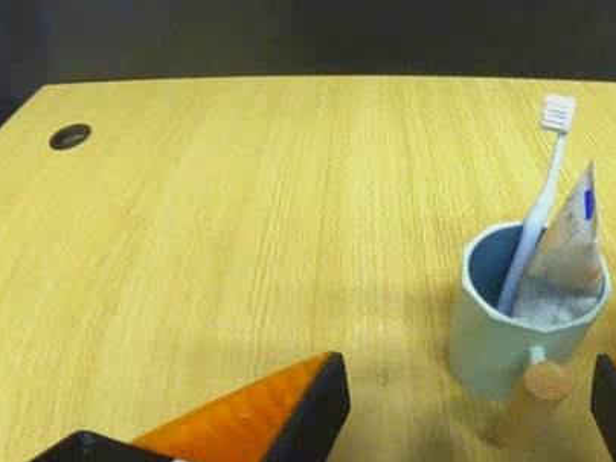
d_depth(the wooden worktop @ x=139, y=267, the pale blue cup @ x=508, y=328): 20 centimetres
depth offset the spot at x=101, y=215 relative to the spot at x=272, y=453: 34 centimetres
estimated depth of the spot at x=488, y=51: 52 centimetres
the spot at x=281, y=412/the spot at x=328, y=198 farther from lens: the spot at x=328, y=198
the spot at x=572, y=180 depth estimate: 42 centimetres
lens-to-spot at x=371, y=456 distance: 27 centimetres
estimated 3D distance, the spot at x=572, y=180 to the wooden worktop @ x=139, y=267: 41 centimetres
